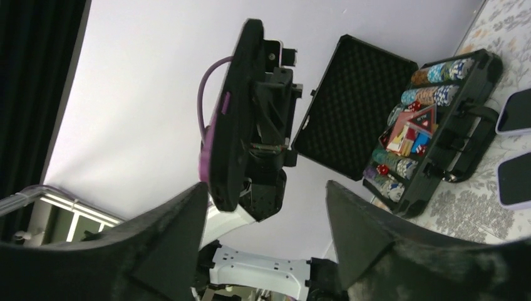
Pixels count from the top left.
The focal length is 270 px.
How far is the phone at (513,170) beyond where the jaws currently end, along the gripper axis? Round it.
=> 5 in
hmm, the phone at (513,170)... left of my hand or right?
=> Right
